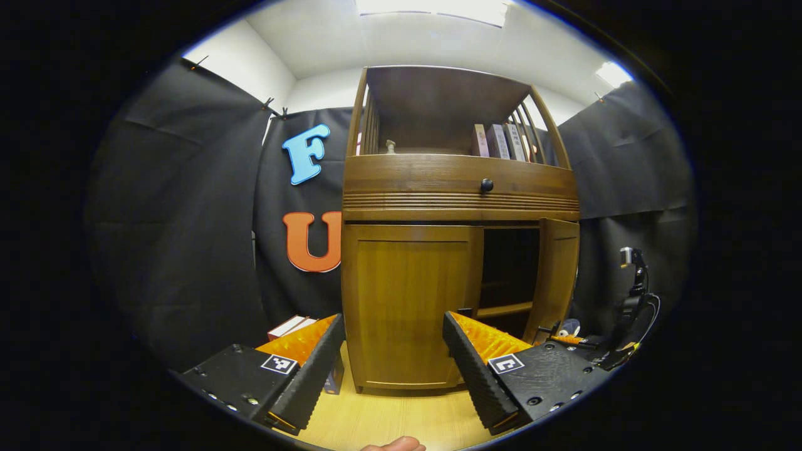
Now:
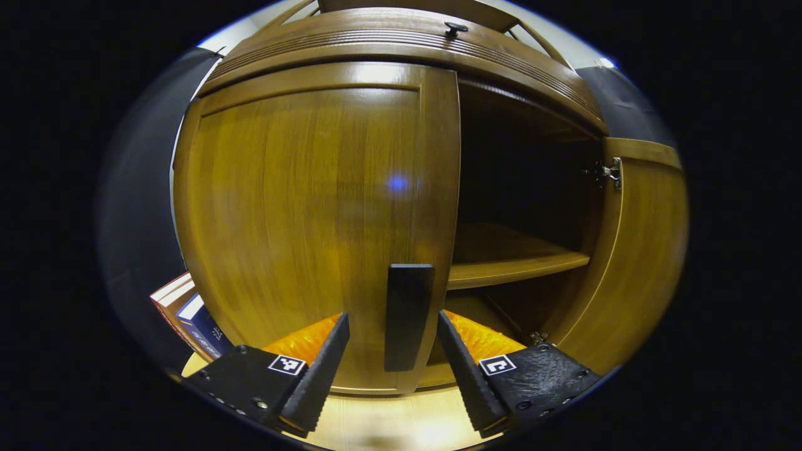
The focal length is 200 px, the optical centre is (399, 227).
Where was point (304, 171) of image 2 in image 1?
[426, 276]
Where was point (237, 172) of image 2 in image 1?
[394, 274]
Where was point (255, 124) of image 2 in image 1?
[402, 254]
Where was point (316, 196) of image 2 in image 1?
[431, 285]
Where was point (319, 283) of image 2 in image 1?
[426, 317]
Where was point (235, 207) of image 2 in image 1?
[392, 288]
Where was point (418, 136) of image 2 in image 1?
[468, 261]
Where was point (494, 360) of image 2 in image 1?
on the gripper
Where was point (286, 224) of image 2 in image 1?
[417, 295]
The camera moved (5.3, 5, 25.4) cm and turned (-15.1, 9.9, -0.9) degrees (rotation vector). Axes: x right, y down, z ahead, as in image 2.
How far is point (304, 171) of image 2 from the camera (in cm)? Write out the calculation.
In image 1: (426, 276)
Lens distortion: too large to triangulate
Depth by eye ~ 12.5 cm
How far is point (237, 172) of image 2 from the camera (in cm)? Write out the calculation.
In image 1: (394, 274)
Lens distortion: too large to triangulate
Depth by eye ~ 11.3 cm
